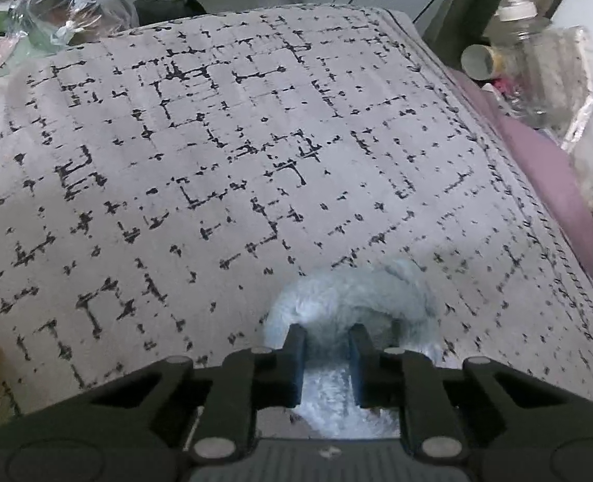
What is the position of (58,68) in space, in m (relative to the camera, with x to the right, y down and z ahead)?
(-0.169, -0.119, 0.214)

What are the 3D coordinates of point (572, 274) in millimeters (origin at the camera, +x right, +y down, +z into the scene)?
(315, 39, 362)

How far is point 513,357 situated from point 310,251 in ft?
0.650

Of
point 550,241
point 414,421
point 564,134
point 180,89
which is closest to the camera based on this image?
point 414,421

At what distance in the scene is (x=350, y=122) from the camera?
30.4cm

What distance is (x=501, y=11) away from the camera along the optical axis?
17.44 inches

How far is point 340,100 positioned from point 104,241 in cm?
21.7

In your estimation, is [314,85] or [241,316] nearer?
[241,316]

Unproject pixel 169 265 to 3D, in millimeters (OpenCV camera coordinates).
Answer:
(-71, 13, 208)

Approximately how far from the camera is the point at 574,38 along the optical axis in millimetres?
394

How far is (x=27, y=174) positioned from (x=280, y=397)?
197 millimetres

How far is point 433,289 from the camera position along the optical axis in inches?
10.80

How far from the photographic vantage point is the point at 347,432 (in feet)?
0.463

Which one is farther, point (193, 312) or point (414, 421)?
point (193, 312)

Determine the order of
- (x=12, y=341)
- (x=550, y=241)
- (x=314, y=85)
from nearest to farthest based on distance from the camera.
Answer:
(x=12, y=341)
(x=314, y=85)
(x=550, y=241)

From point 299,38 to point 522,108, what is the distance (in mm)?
407

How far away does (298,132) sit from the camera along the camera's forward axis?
10.99 inches

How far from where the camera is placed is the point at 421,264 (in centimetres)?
28.0

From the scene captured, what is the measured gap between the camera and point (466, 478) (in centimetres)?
4.9

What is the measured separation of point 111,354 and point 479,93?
1.649 ft

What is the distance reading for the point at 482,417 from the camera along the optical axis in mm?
71

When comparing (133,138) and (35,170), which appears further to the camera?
(133,138)

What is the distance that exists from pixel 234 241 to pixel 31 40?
2.782 ft
